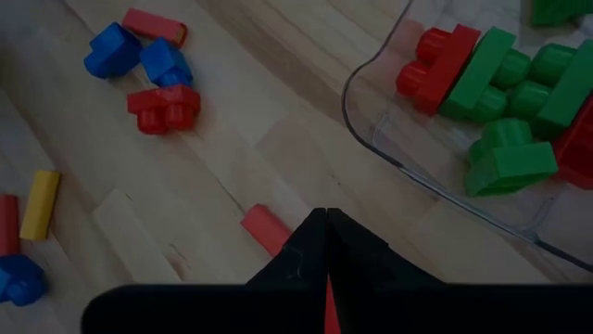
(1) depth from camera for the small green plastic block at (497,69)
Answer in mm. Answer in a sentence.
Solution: The small green plastic block at (497,69) appears at a camera distance of 218 mm.
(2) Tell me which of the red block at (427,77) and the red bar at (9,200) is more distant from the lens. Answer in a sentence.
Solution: As for the red block at (427,77) and the red bar at (9,200), the farther away is the red bar.
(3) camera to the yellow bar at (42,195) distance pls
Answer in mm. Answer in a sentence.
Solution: The distance from the camera to the yellow bar at (42,195) is 330 mm.
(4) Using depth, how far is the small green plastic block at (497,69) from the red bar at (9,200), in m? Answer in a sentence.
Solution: In the real scene, the small green plastic block at (497,69) and the red bar at (9,200) are separated by 0.510 m, point to point.
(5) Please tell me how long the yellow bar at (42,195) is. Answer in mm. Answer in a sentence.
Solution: End to end, the yellow bar at (42,195) spans about 74 mm.
